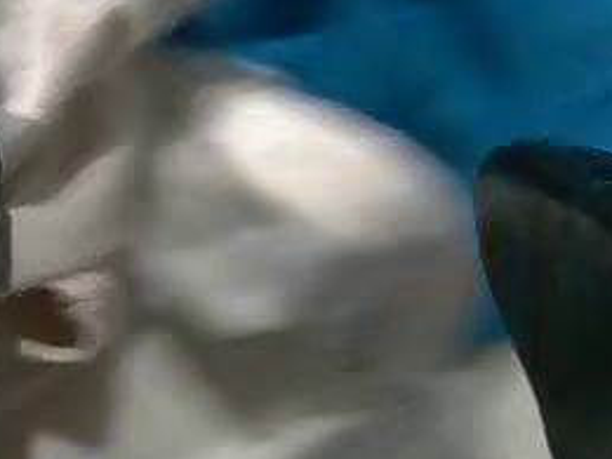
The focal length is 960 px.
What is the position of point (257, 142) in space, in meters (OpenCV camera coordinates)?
(-0.007, -0.012, 0.133)

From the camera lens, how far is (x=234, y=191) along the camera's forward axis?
0.133 metres

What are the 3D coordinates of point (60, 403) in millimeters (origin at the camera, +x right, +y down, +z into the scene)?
(-35, 25, 136)

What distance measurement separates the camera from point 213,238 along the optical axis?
13.4 centimetres

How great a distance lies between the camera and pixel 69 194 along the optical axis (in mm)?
111

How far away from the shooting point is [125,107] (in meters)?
0.116

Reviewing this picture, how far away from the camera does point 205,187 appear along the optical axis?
132 mm

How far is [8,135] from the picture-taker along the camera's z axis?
97mm

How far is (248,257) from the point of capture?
0.136 meters

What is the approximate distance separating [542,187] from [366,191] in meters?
0.041

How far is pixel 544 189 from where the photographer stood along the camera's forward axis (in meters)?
0.092

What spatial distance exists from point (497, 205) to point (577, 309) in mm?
18

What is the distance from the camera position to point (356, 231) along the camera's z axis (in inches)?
5.20

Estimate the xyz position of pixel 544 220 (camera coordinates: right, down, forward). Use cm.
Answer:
(2.2, -0.1, 9.2)
